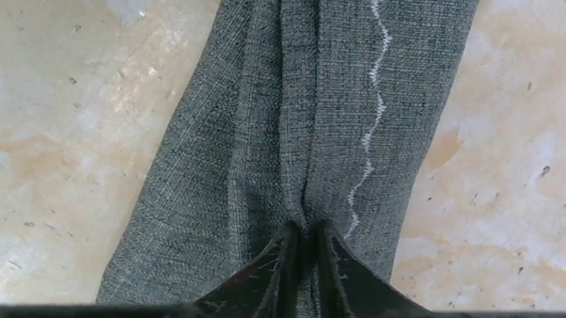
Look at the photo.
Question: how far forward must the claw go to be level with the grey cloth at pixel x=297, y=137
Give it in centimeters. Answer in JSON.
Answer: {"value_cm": 1.6}

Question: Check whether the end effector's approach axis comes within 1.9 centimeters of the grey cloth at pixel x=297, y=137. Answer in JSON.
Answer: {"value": false}

